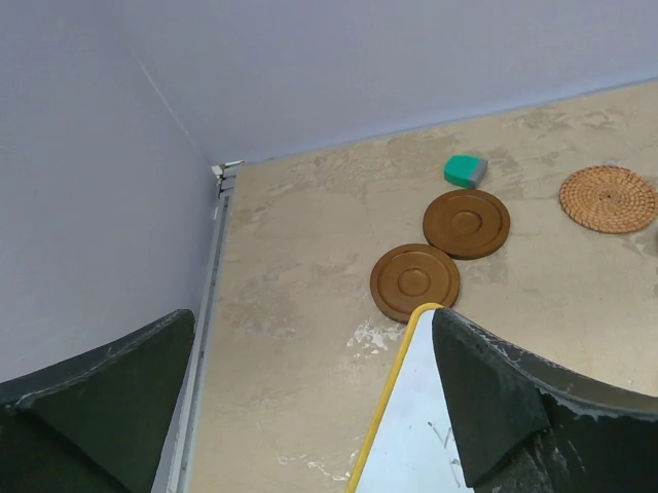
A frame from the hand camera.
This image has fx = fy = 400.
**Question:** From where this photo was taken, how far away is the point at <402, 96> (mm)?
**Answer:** It's roughly 633 mm from the lens.

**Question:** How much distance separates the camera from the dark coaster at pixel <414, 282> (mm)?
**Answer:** That's 498 mm.

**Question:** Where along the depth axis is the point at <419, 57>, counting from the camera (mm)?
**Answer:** The depth is 581 mm.

